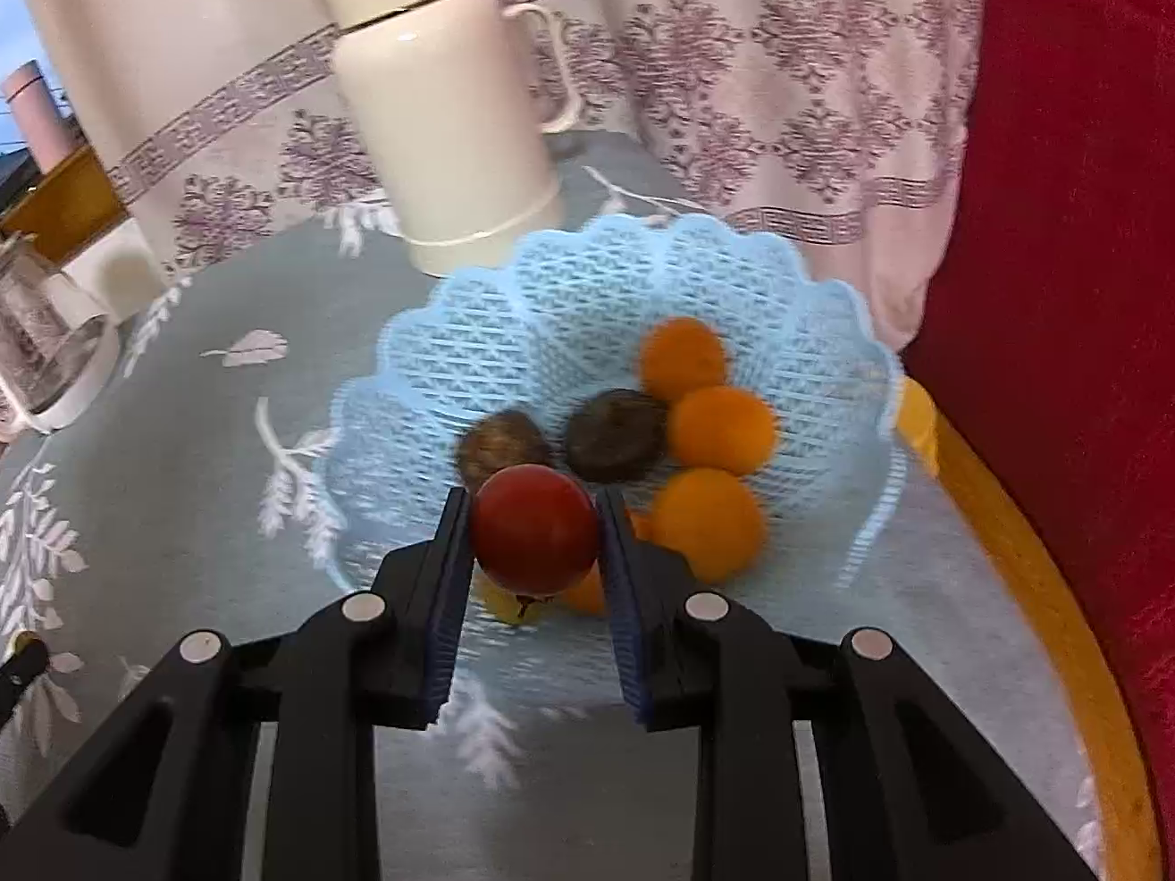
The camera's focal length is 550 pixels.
The span of the red tomato-like fruit at pixel (532, 521) from edge to edge is three centimetres.
The 3D distance between the red tomato-like fruit at pixel (532, 521) and the yellow fruit at pixel (725, 428) comes to ten centimetres.
Seen from the camera, of the yellow fruit at pixel (725, 428) and the red tomato-like fruit at pixel (532, 521) the further one is the yellow fruit.
